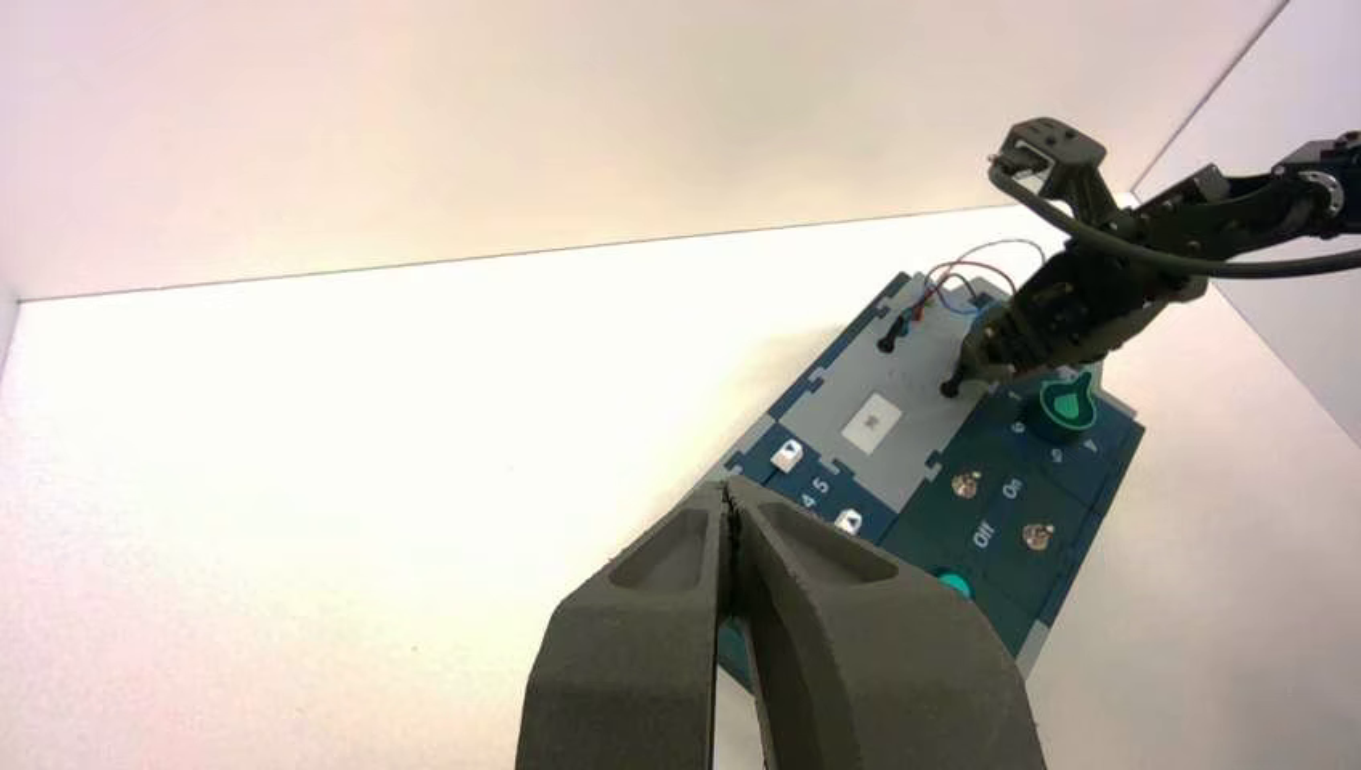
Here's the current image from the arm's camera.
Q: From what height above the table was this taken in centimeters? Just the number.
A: 47.6
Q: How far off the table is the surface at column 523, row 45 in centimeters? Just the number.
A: 20.3
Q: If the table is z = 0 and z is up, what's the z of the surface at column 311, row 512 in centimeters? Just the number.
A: 0.0
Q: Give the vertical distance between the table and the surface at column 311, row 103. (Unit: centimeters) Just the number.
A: 16.6
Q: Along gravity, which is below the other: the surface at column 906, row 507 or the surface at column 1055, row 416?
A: surface at column 906, row 507
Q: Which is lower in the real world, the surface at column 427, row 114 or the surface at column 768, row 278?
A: surface at column 768, row 278
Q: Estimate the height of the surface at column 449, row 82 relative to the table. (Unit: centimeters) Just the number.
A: 17.7
